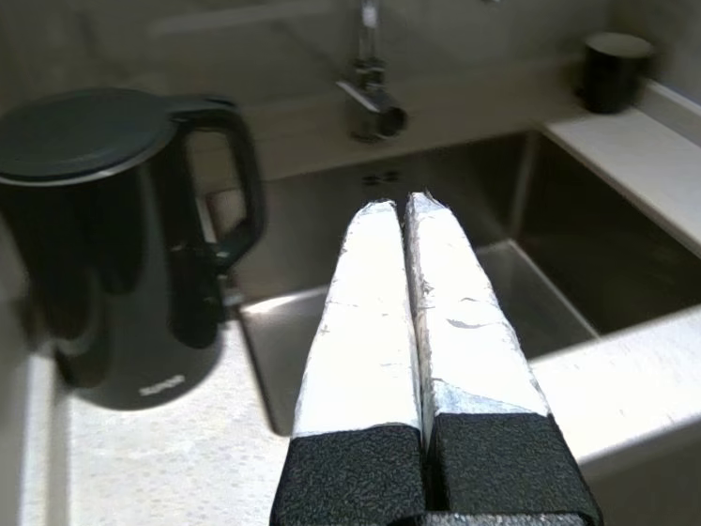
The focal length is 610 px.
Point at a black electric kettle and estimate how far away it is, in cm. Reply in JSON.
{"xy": [76, 165], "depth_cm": 37.3}
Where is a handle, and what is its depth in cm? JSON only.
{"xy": [201, 114], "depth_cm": 43.6}
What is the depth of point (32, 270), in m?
0.418
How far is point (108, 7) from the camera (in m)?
0.692
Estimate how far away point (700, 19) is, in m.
0.784
